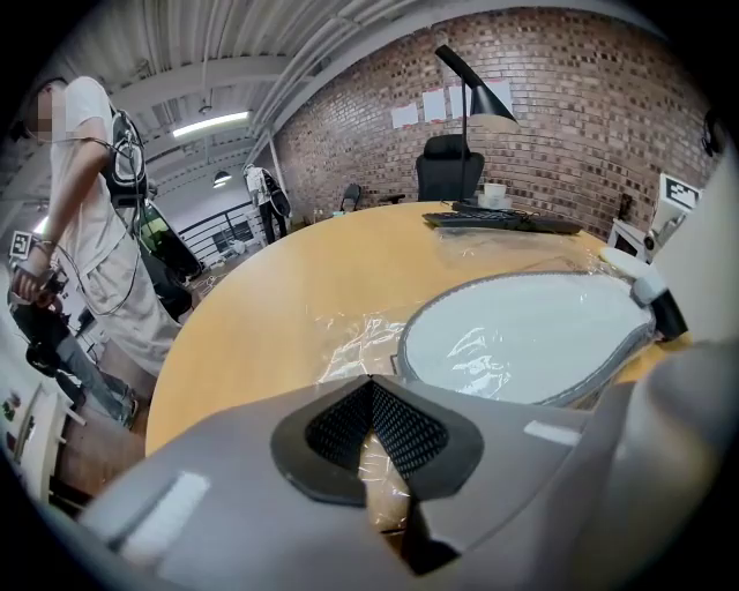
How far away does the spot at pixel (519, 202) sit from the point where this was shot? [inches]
42.3 in.
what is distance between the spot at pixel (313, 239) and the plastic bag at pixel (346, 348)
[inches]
14.8 in.
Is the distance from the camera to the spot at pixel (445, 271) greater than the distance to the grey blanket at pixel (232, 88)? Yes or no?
I don't see any grey blanket in this image.
